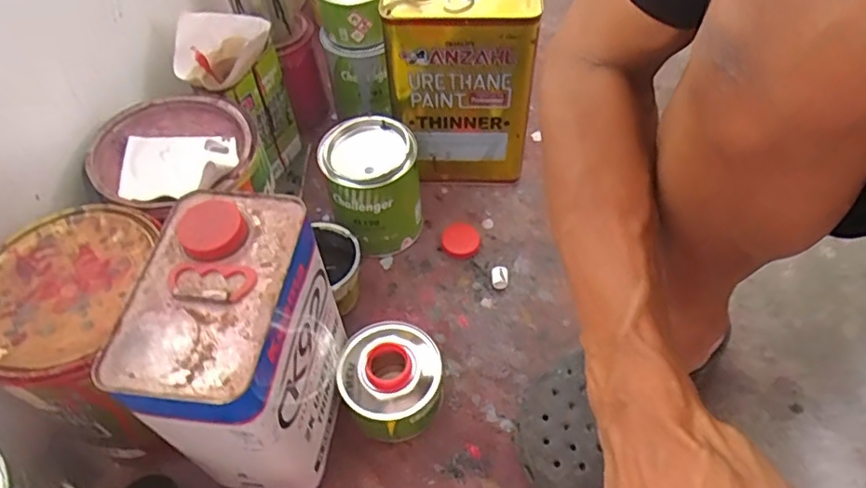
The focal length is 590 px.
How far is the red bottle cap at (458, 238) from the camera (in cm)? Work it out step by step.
Edge pixels: (441, 241), (481, 241)
True span ≈ 5.0 cm
Span in the image = 481 - 441 = 40 px
Depth = focal length × true span / span in the image = 590 × 5.0 / 40 = 73.8 cm
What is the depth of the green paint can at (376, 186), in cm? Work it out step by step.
Edge pixels: (369, 115), (369, 255)
True span ≈ 16.6 cm
Span in the image = 255 - 115 = 140 px
Depth = focal length × true span / span in the image = 590 × 16.6 / 140 = 70.0 cm
